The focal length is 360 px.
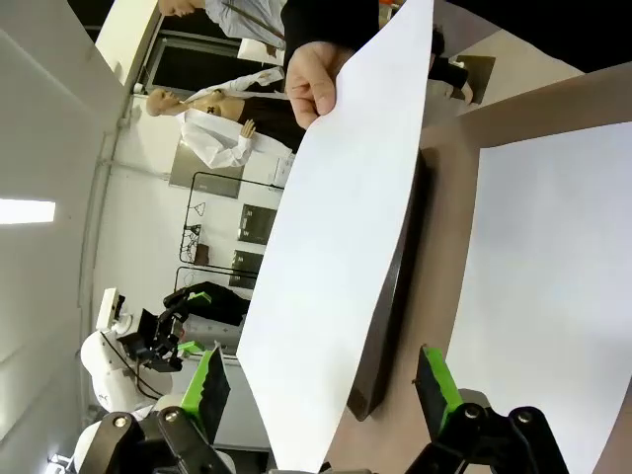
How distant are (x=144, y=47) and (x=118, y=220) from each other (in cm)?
212.3

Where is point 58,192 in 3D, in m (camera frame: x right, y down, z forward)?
(-2.195, -0.500, 2.611)

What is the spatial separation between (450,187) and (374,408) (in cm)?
33.5

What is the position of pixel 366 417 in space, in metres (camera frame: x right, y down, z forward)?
(0.090, 0.258, 0.507)

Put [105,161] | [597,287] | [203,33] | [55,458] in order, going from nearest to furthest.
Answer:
1. [597,287]
2. [55,458]
3. [105,161]
4. [203,33]

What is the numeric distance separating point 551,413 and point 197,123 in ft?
6.982

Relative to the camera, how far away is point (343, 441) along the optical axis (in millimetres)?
578

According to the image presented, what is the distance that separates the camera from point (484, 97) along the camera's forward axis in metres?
1.659

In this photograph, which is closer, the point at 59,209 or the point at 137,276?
the point at 59,209

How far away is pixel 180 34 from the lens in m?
3.852

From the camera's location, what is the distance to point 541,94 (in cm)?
26.4

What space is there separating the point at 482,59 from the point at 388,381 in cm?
188.1

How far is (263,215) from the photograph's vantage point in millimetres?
3993

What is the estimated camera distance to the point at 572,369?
201 mm

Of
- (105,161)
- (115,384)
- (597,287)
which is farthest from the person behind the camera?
(105,161)

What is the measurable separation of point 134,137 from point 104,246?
1295mm

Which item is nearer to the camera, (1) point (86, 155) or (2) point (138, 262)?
(1) point (86, 155)

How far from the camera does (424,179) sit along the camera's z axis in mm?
479

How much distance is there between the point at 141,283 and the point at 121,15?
3301mm

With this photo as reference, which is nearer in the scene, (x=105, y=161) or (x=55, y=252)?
(x=55, y=252)

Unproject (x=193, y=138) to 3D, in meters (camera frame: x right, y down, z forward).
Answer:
(-0.682, -0.652, 1.991)

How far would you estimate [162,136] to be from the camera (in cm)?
375.7

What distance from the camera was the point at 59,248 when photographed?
278.8 centimetres
